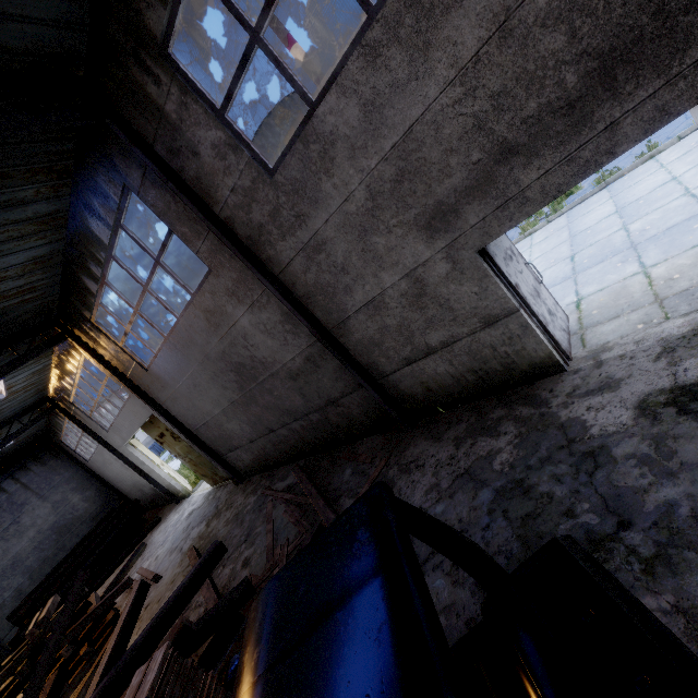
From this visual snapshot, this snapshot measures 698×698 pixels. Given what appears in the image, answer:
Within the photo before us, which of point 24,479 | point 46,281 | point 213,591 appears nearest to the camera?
point 213,591

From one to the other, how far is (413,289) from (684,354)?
10.5 feet

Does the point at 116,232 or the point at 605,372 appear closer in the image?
the point at 605,372

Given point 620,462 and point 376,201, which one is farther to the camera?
point 376,201

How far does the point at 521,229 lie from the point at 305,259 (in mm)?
7933

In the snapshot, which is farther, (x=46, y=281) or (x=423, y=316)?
(x=46, y=281)

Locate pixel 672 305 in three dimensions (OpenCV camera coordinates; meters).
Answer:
(4.29, -0.57, 4.63)

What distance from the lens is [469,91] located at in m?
3.56

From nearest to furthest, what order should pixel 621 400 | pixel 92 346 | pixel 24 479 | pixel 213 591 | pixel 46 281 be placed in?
1. pixel 621 400
2. pixel 213 591
3. pixel 46 281
4. pixel 92 346
5. pixel 24 479

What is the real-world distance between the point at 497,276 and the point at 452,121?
1947mm

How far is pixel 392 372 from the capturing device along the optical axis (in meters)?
6.39

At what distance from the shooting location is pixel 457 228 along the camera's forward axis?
174 inches

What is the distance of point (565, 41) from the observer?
3.10 metres

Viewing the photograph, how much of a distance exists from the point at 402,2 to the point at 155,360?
9538mm

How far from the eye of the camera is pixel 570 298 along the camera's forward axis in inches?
255

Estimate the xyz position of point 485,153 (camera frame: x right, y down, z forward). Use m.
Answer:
(1.50, -2.14, 3.82)

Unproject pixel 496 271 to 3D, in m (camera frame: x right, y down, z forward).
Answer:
(1.98, -1.05, 4.68)

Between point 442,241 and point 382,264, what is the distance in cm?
94

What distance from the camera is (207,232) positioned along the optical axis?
6164mm

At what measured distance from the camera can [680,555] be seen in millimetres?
2658

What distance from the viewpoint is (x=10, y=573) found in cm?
1853

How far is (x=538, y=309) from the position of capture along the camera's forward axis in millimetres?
5020

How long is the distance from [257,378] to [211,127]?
5115 mm
